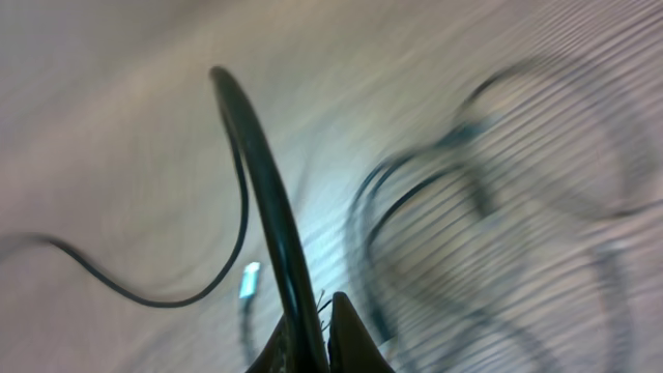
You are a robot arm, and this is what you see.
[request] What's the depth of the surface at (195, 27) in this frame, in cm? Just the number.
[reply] 34.5
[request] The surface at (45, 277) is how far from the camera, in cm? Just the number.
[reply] 32.5
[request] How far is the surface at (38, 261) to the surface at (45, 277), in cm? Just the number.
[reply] 1.7
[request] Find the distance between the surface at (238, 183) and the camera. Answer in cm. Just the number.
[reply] 31.6
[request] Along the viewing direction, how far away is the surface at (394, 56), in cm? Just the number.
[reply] 31.6
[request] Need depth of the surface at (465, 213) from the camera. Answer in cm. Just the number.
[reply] 28.9
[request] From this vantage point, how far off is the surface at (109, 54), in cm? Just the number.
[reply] 34.8
